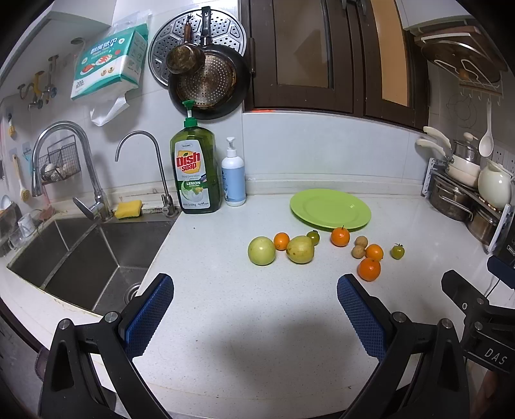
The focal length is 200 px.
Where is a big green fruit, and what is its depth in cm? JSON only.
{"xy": [261, 249], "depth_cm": 33.2}
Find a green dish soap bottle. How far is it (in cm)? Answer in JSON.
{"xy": [192, 147], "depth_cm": 42.6}
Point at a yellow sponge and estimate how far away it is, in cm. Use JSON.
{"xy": [131, 208], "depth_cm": 54.5}
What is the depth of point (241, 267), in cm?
34.6
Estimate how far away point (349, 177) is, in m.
0.597
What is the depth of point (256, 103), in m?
0.546
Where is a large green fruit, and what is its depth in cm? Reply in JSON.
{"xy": [299, 249], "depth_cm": 32.6}
